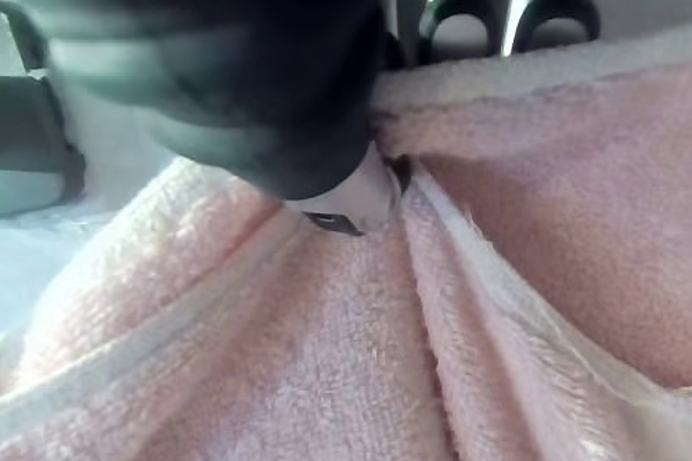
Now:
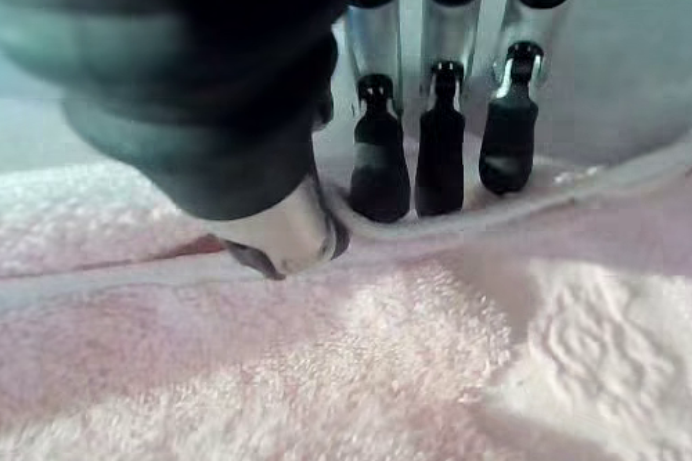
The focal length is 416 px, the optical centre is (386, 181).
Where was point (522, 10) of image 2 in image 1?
moved
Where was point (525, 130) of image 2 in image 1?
moved
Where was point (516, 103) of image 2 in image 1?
moved
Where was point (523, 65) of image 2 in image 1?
moved
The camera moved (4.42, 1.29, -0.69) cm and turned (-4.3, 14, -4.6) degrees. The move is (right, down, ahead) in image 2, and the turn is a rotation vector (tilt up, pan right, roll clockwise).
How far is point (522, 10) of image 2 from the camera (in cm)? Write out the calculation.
In image 1: it moved, so can't triangulate
Depth by eye ≈ 10.2 cm
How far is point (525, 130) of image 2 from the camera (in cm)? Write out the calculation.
In image 1: it moved, so can't triangulate
Depth by eye ≈ 11.8 cm
